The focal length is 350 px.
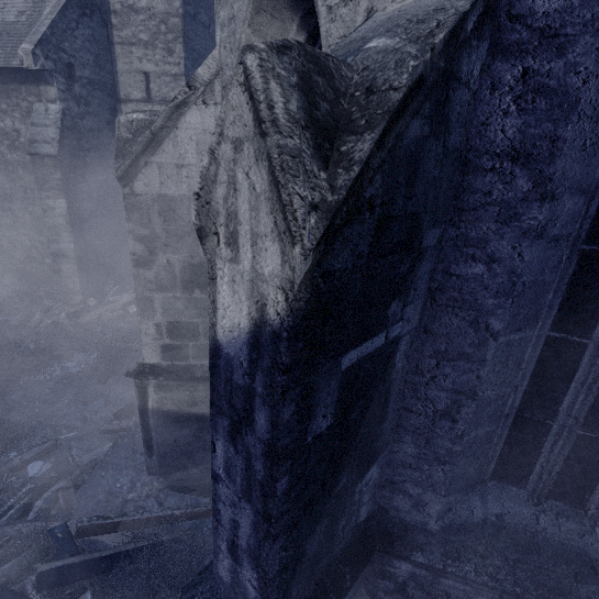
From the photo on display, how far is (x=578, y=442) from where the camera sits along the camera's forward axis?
97.3 inches

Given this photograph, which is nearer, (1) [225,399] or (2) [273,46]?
(2) [273,46]

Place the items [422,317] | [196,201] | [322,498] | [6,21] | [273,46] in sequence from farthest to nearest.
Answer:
[6,21] → [422,317] → [322,498] → [196,201] → [273,46]

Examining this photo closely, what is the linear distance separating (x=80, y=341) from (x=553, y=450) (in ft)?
33.6

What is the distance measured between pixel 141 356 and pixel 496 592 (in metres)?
4.40

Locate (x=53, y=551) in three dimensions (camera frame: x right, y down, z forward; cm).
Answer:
(-302, 309, 418)

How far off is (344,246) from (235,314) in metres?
0.52

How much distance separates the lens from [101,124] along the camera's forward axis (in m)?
11.4

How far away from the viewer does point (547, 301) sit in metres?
2.21

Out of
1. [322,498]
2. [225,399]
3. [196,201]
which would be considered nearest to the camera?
[196,201]

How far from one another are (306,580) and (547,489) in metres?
1.93

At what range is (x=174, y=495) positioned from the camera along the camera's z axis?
532cm

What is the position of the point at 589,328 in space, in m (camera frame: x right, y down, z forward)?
(1.82, 0.18, 2.24)

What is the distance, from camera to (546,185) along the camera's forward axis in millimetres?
1832

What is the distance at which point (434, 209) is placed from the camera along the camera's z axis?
1.83 m

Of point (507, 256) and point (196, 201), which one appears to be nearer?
point (196, 201)

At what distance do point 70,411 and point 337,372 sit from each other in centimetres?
757

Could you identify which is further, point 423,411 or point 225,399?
point 423,411

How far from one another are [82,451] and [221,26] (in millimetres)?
6774

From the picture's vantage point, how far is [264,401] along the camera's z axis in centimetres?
145

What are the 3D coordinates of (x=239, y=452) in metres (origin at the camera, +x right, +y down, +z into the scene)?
(-0.30, 0.74, 1.68)

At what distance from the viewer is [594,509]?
257cm

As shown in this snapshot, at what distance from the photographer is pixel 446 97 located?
1.53 m
